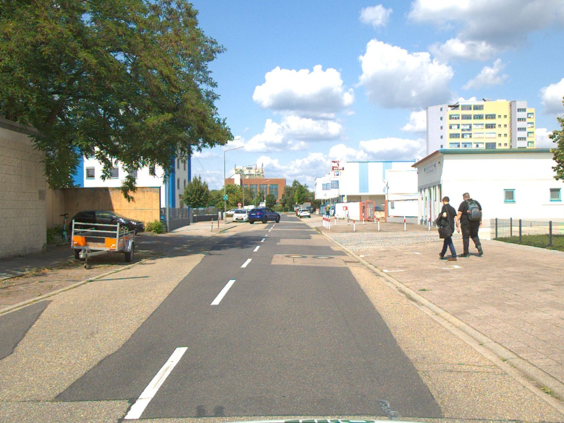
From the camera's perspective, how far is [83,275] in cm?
1505

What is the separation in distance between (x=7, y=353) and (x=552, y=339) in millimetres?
6256

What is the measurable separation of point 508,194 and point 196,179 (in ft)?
168

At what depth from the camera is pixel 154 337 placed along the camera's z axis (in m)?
6.95

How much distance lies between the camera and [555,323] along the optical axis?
743 cm

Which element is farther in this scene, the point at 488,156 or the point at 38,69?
the point at 488,156

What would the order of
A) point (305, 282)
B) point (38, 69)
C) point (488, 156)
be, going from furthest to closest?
point (488, 156)
point (38, 69)
point (305, 282)

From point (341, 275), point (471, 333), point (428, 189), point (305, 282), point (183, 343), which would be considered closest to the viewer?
point (183, 343)

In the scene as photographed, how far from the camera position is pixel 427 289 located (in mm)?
11344

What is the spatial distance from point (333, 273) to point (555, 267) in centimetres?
538

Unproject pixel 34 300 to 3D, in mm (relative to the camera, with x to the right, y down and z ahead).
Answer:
(-4738, 1622, 11069)

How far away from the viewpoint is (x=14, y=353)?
6.61m

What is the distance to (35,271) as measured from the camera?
15.4 metres

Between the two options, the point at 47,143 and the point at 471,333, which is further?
the point at 47,143

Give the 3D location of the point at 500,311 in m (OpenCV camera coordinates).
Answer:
(3.29, 1.44, 8.47)

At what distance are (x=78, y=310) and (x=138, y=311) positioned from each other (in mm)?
1150

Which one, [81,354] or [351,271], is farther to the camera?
[351,271]

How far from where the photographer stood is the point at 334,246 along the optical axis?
2532 cm

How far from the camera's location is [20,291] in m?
12.3

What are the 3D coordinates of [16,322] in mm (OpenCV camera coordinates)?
(-3933, 1568, 8571)

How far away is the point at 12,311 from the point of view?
9.69 m

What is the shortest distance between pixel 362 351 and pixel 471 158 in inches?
1185

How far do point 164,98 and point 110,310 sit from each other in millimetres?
12807
